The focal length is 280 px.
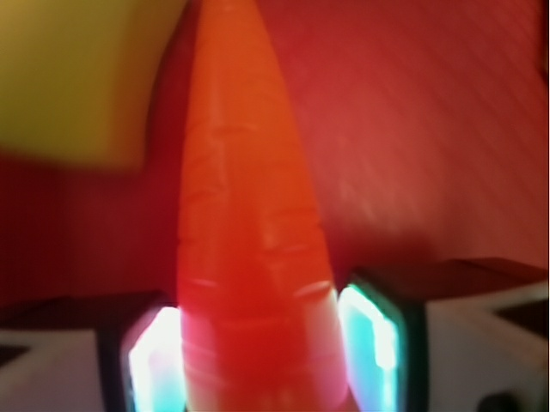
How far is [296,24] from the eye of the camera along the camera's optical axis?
0.225 ft

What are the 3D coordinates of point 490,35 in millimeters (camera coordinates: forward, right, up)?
(69, 63, 48)

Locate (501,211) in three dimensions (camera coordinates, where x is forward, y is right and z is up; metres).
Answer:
(0.070, 0.064, 0.000)

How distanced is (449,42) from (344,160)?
0.04 m

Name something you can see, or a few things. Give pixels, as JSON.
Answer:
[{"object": "carrot", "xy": [248, 222]}]

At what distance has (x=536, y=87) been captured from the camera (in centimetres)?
7.0

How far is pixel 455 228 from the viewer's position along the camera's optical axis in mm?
70

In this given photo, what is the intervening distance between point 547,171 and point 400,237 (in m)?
0.05

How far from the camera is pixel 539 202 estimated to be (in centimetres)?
7.0

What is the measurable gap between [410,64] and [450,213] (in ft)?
0.13

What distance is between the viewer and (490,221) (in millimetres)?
70

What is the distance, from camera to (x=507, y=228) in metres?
0.07

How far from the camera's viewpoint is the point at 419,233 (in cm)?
7.0

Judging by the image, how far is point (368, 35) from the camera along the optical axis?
69 millimetres
